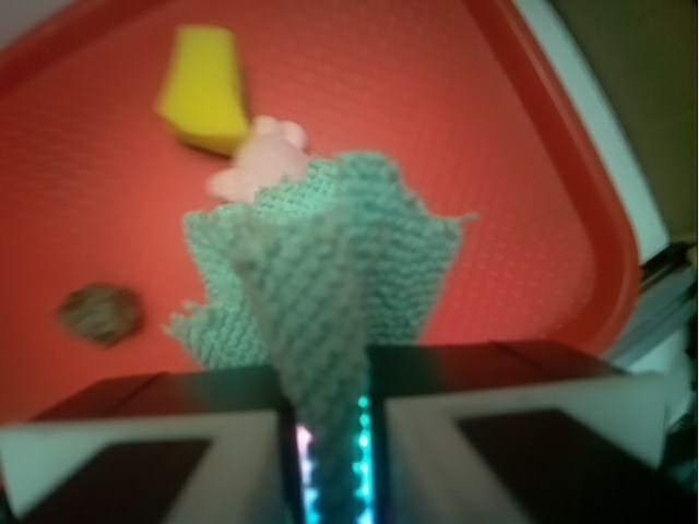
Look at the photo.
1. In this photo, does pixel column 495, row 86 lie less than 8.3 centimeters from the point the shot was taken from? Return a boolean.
False
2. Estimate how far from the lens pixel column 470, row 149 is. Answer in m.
It's 0.197 meters away.
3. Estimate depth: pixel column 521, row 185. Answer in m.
Approximately 0.200 meters.
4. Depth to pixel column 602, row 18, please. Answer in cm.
Roughly 19.2 centimeters from the viewpoint.
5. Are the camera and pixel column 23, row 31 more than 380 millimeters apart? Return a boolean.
False
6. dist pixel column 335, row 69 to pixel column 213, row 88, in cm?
About 7.0 centimeters.
